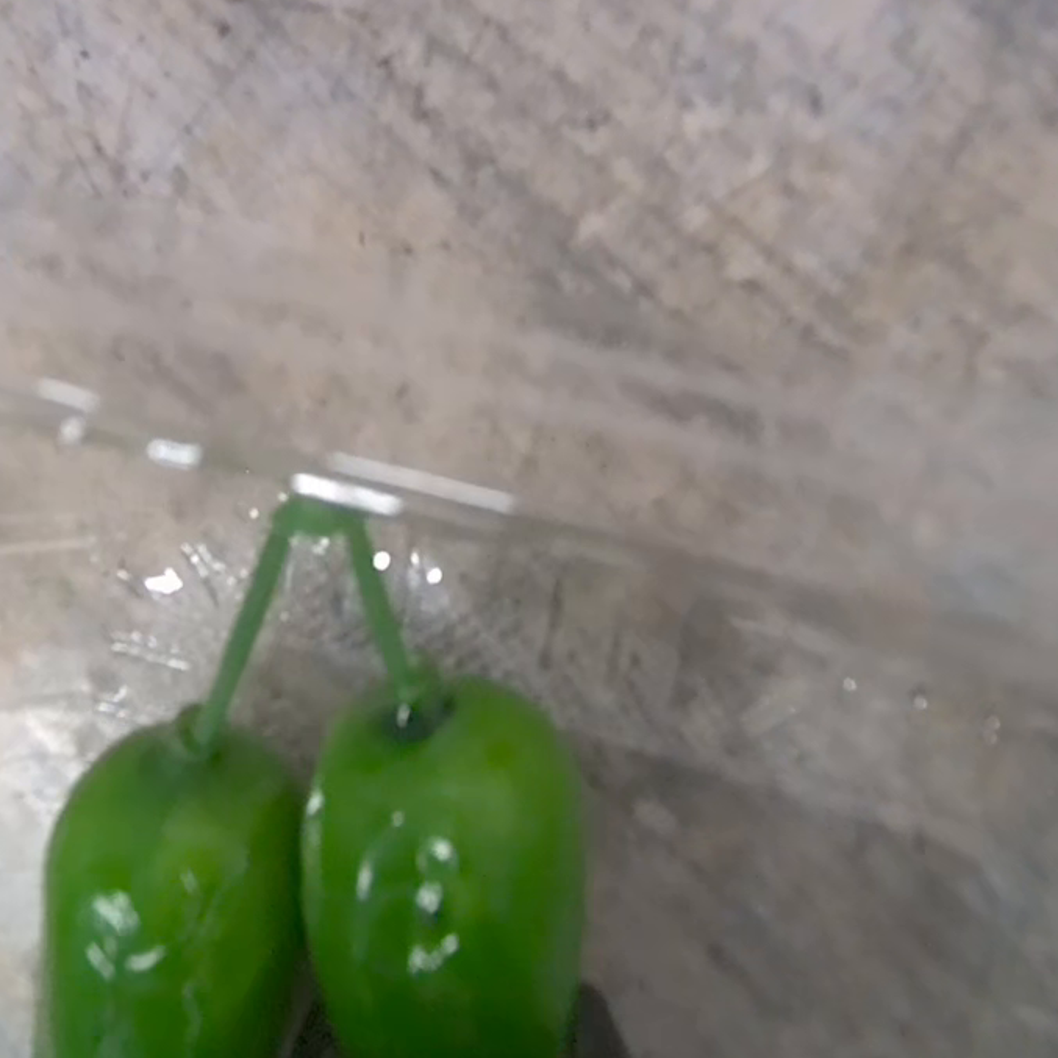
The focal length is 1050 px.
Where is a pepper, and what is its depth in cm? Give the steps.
Pixel: (444, 807)
Edges: (321, 995), (574, 995)
Apparent span = 574 - 321 = 253 px
Real span: about 1.9 cm
Depth = focal length * real span / apparent span = 1050 * 1.9 / 253 = 7.9 cm
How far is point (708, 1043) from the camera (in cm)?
9.6
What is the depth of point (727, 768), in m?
0.096
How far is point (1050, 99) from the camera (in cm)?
9.0
